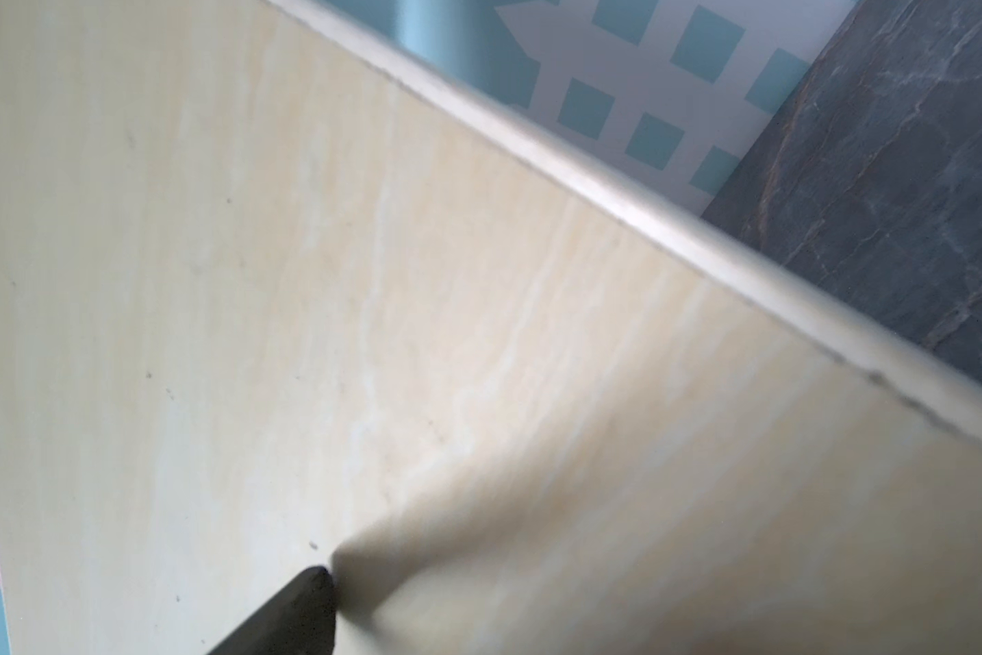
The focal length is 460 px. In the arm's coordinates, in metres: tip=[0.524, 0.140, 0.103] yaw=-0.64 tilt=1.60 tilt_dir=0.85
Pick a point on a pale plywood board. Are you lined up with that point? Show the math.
Pale plywood board: pixel (555, 521)
Spot straight below the gripper: (554, 603)
Error right in the picture ≈ 0.032 m
Error up in the picture ≈ -0.016 m (measured parallel to the ground, though from here the point appears above the landing spot)
Picture right, in the arm's axes = (cos(yaw), sin(yaw)) = (cos(-0.64), sin(-0.64)) = (0.802, -0.597)
Picture up, in the arm's axes = (-sin(yaw), cos(yaw)) = (0.597, 0.802)
Move = error right × picture right + error up × picture up = 0.032 × (0.802, -0.597) + (-0.016) × (0.597, 0.802) = (0.016, -0.032) m
Target = tip + move = (0.524, 0.140) + (0.016, -0.032) = (0.540, 0.108) m
Length of the move = √(0.016² + (-0.032)²) = 0.036 m
Lined up (within 0.02 m)? 0.036 ≥ 0.02, so no
